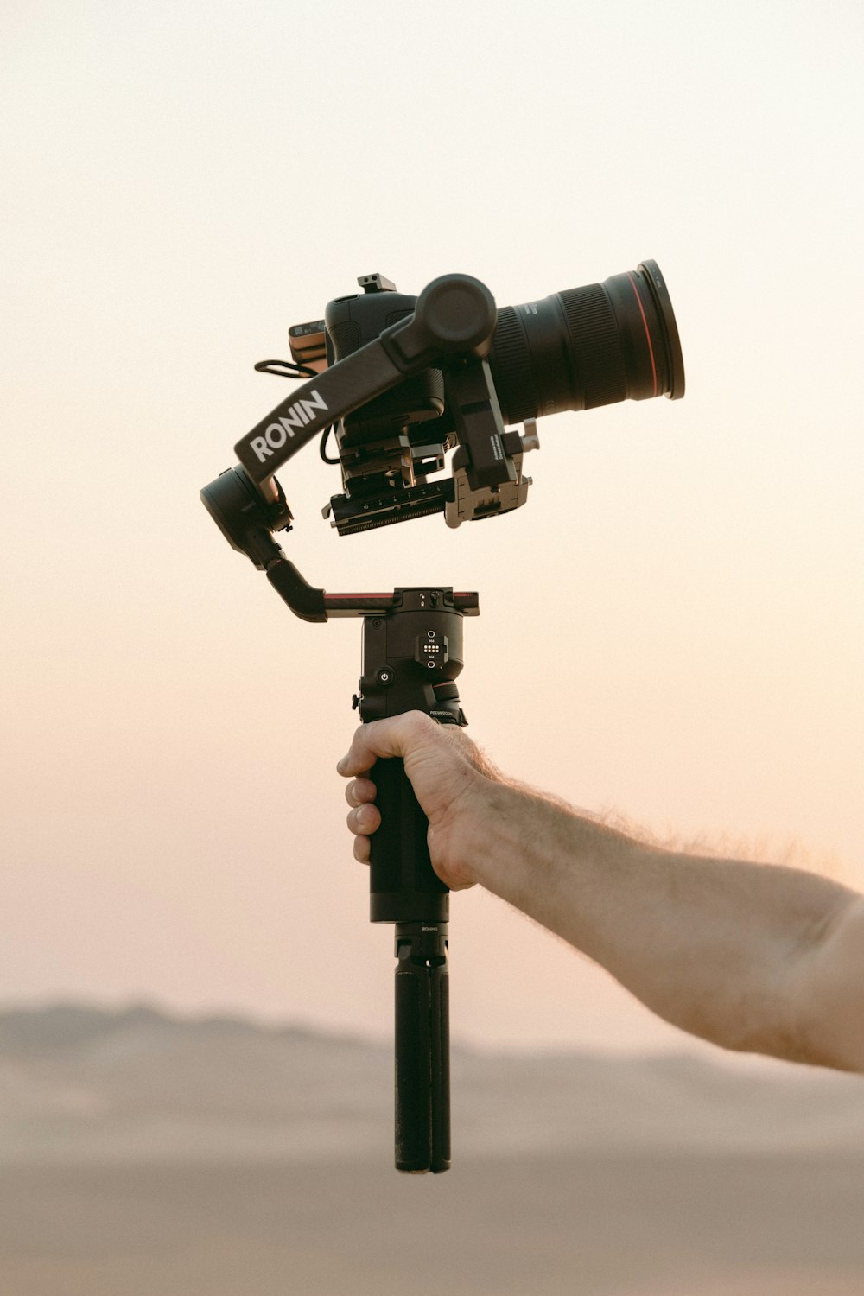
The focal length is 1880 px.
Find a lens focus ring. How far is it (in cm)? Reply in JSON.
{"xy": [594, 346], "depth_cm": 128.6}
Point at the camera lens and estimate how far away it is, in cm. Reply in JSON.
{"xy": [588, 346], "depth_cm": 128.4}
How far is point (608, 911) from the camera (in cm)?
107.6
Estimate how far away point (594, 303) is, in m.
1.29
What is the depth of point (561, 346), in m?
1.28
